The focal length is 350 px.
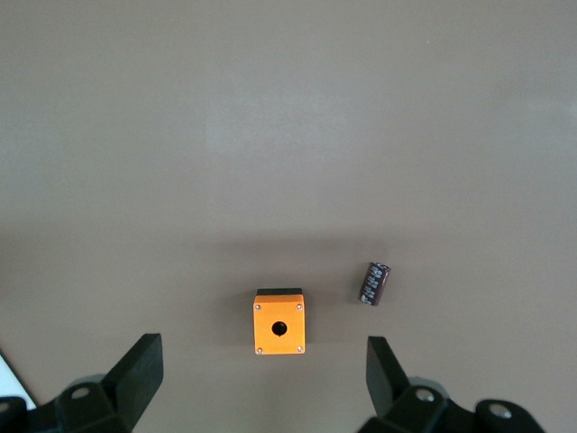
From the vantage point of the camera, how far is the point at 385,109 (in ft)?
1.70

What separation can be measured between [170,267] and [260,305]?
16.1 cm

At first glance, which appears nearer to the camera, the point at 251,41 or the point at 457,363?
the point at 251,41

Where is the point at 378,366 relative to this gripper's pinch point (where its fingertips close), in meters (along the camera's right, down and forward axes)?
(0.043, -0.005, -0.035)

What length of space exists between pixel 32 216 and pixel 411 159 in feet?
1.93

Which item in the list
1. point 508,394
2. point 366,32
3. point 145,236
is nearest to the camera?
point 366,32

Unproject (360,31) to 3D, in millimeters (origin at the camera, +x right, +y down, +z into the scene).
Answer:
(101, -271, 502)

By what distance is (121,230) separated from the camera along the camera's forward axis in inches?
21.19

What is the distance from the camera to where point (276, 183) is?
53.0cm

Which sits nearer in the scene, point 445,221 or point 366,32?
point 366,32

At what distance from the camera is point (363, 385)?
57.7 cm

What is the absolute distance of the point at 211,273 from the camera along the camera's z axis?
1.801 ft

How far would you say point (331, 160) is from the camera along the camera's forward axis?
1.727 feet

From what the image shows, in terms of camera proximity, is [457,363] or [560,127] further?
[457,363]

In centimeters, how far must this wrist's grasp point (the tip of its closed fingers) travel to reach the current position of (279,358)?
44.0

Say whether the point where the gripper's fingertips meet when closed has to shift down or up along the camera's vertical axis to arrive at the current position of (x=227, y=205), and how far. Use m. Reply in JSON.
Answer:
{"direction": "up", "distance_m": 0.079}

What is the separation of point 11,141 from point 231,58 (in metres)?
0.35

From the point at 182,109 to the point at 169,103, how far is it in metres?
0.02

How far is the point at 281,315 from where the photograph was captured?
0.49 m

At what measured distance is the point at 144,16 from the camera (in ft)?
1.63

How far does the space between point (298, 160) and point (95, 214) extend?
0.32m

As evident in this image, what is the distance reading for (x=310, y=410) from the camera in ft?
1.91

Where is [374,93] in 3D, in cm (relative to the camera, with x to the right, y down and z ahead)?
(12.4, -18.4, 51.4)

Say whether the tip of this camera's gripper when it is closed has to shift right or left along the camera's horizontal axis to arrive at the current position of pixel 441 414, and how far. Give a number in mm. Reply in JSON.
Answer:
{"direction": "right", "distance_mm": 54}

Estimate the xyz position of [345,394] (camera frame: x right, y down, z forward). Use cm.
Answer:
(9.2, 29.5, 57.9)

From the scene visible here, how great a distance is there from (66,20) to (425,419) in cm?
63.7

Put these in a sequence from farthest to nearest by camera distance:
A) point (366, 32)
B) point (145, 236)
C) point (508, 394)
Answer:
point (508, 394) → point (145, 236) → point (366, 32)
